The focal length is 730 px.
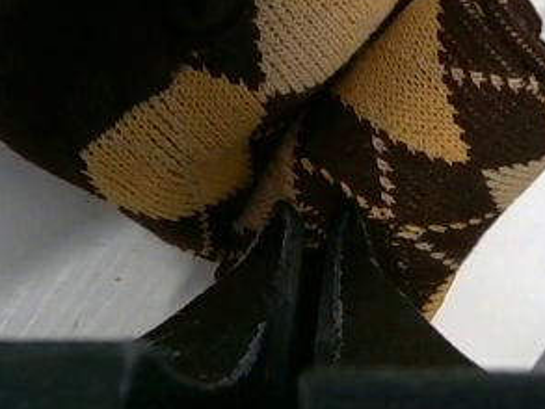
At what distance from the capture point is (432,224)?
139 mm

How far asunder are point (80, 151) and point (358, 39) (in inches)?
1.96

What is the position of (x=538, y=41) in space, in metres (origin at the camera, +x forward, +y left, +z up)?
(0.128, -0.049, 0.030)

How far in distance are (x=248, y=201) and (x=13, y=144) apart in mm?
46

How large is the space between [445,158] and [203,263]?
2.53 inches

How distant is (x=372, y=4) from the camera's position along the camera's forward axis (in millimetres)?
122

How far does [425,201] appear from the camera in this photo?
135mm

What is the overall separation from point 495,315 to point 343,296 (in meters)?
0.195

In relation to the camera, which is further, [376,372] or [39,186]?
[39,186]

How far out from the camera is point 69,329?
156mm

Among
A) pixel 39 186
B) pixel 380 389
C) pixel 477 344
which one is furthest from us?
pixel 477 344

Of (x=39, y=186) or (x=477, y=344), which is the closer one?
(x=39, y=186)

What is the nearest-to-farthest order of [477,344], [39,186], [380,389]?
[380,389]
[39,186]
[477,344]

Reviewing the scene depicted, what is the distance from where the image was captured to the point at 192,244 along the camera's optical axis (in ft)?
0.474

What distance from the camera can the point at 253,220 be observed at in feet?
0.477

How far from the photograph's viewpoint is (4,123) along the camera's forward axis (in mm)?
112

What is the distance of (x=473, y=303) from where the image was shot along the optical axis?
25.9 centimetres

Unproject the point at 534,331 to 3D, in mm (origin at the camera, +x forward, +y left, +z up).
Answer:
(305, -111, -54)

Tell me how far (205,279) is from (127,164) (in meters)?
0.057

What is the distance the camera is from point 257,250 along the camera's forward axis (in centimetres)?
11.7

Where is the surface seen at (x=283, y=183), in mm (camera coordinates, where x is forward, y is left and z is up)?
(140, -2, 4)

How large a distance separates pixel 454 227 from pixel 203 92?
0.056m

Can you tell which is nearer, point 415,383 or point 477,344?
point 415,383
